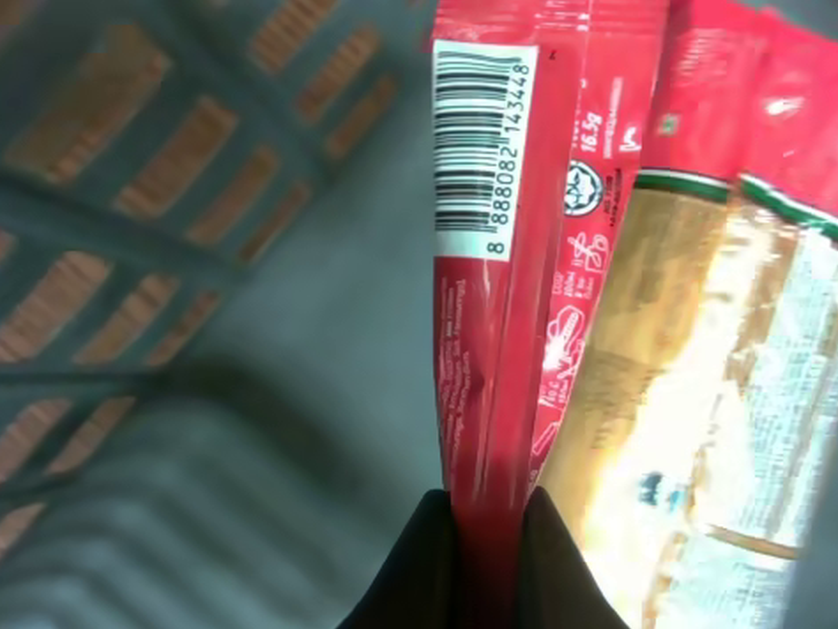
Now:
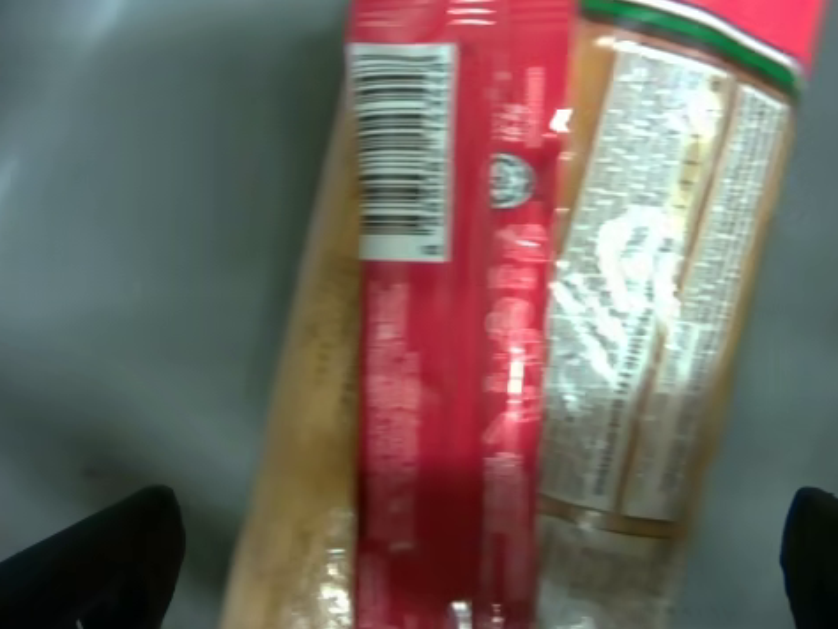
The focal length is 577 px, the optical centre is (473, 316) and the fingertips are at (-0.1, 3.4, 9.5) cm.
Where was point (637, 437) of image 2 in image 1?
[786, 490]
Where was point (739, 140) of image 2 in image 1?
out of view
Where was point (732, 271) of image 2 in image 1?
out of view
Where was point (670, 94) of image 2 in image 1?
[823, 278]
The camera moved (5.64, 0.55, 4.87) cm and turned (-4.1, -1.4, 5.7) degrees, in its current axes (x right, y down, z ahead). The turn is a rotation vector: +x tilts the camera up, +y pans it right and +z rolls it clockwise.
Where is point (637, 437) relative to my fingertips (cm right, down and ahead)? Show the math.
Match in image 1: (786, 490)
Lens distortion: small
Corrected for the turn = (786, 490) rotated by (4.1, 1.4, -5.7) degrees = (813, 416)
Parallax in x = 813 - 637 = 176 px
Pixels from centre = 813 - 473 = 340 px
Depth = (focal length * move right - pixels from centre * move ahead) / parallax = (577 * 5.64 - 340 * 4.87) / 176 = (3254.28 - 1655.8) / 176 = 1598.48 / 176 = 9.1 cm
Right of the camera = (x - centre x) * depth / focal length = (637 - 473) * 9.1 / 577 = 2.6 cm
Down from the camera = (y - centre y) * depth / focal length = (437 - 316) * 9.1 / 577 = 1.9 cm
From the fingertips = (right, down, depth) - fingertips = (2.6, 1.9, 9.1) - (-0.1, 3.4, 9.5) = (2.7, -1.5, -0.4) cm
Would the fingertips close on that exact spot? maybe
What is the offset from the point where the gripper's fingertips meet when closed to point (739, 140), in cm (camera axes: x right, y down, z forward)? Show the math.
Match in image 1: out of view, so can't triangulate
Depth ~ 9.1 cm
Right of the camera = (x - centre x) * depth / focal length = (739 - 473) * 9.1 / 577 = 4.2 cm
Down from the camera = (y - centre y) * depth / focal length = (140 - 316) * 9.1 / 577 = -2.8 cm
From the fingertips = (right, down, depth) - fingertips = (4.2, -2.8, 9.1) - (-0.1, 3.4, 9.5) = (4.3, -6.2, -0.4) cm
Would the fingertips close on that exact spot? no
